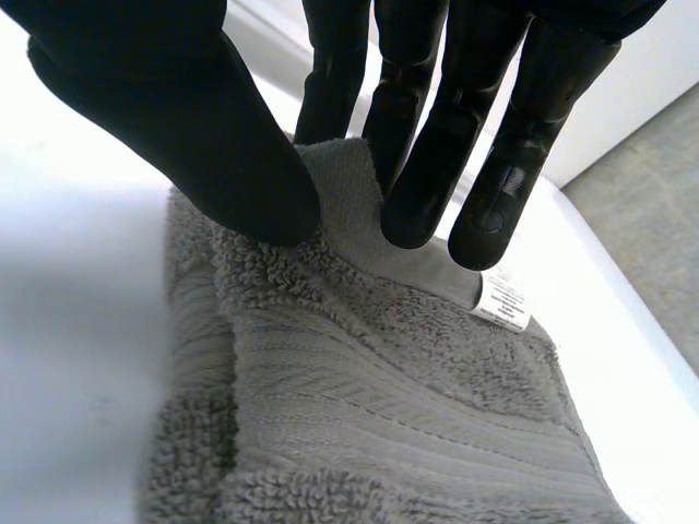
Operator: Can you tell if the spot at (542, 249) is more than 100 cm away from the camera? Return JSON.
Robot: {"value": false}
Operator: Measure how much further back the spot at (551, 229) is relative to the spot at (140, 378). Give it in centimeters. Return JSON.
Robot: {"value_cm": 43.3}
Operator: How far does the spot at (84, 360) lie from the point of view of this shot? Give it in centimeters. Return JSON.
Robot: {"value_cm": 12.5}
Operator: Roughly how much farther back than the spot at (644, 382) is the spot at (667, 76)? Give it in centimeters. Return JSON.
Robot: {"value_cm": 29.3}
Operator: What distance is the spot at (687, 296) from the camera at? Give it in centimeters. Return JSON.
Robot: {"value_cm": 63.5}
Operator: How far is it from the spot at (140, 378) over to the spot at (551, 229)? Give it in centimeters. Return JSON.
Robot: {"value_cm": 55.0}
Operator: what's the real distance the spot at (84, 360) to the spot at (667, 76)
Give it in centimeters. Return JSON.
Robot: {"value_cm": 91.0}
